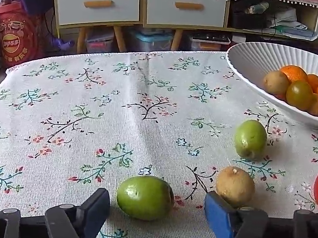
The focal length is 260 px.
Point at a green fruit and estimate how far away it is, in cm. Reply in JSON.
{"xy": [144, 198], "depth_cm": 14.1}
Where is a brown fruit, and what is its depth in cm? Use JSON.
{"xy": [234, 185], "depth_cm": 15.2}
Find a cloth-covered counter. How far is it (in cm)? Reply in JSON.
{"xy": [94, 113], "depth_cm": 24.2}
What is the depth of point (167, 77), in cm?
31.1
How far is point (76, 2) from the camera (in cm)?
95.8
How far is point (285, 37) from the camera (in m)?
1.14
